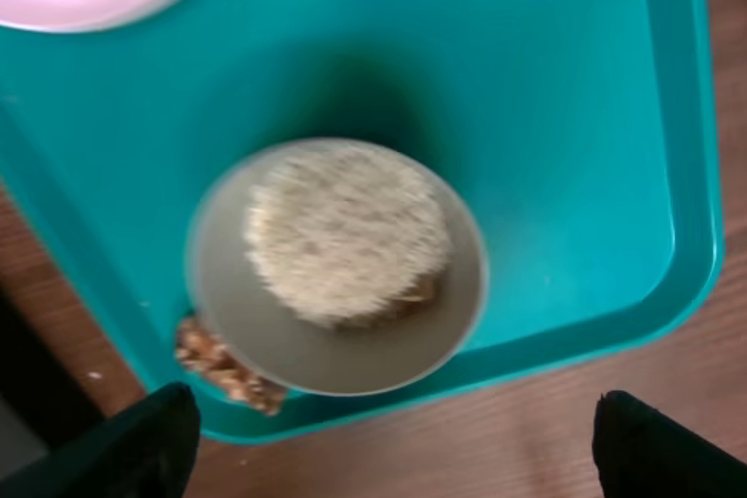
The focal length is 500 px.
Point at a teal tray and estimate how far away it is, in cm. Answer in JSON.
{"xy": [566, 140], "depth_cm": 22.6}
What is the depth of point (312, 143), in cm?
20.3
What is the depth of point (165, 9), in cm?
20.5
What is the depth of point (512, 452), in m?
0.31
